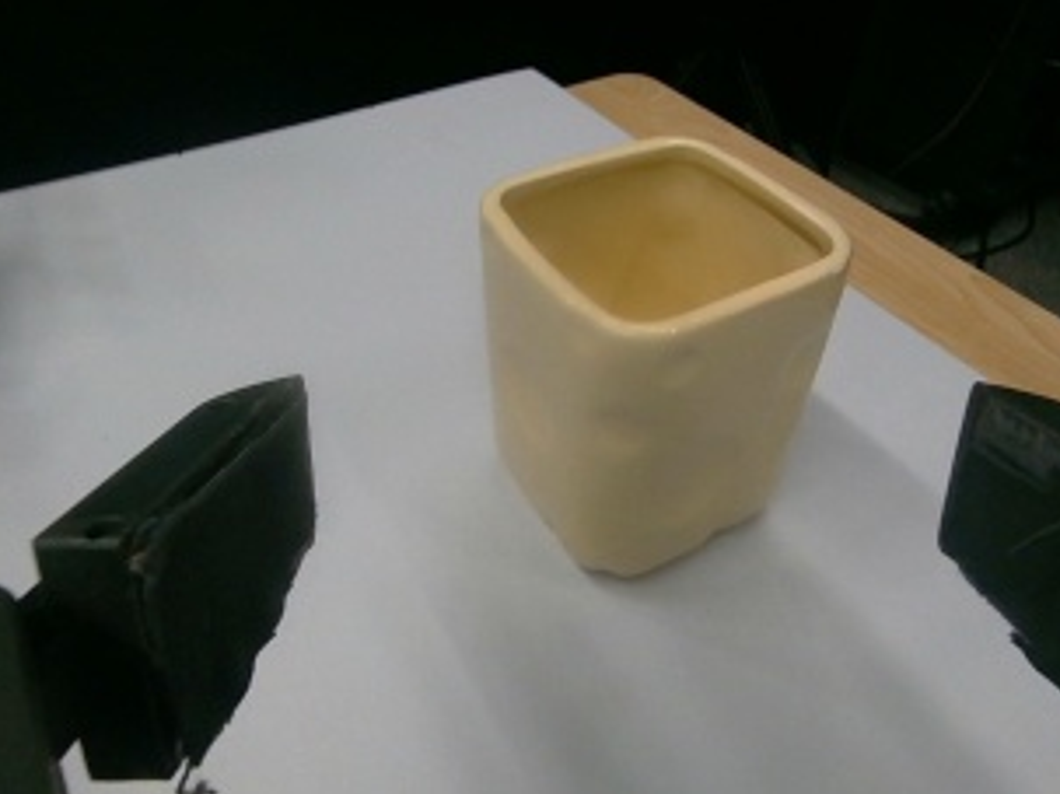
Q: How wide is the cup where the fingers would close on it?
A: About 10.0 centimetres
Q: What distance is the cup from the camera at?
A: About 17.9 centimetres
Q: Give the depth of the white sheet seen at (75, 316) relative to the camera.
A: About 34.9 centimetres
